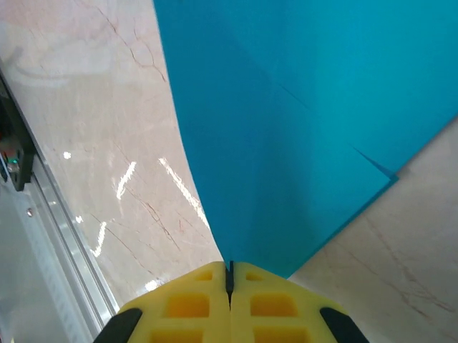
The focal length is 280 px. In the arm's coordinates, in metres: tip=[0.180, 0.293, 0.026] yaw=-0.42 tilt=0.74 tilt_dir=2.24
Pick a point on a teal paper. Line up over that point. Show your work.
Teal paper: at (305, 100)
Going straight down, the gripper lands at: (258, 260)
Error right in the picture ≈ 0.017 m
Error up in the picture ≈ 0.057 m
Picture right, in the arm's axes = (cos(yaw), sin(yaw)) = (cos(-0.42), sin(-0.42)) = (0.913, -0.408)
Picture up, in the arm's axes = (-sin(yaw), cos(yaw)) = (0.408, 0.913)
Move = error right × picture right + error up × picture up = 0.017 × (0.913, -0.408) + 0.057 × (0.408, 0.913) = (0.039, 0.045) m
New position = tip + move = (0.180, 0.293) + (0.039, 0.045) = (0.219, 0.338) m
Distance to move = √(0.039² + 0.045²) = 0.060 m
Lined up before moving (within 0.02 m)? 0.060 ≥ 0.02, so no
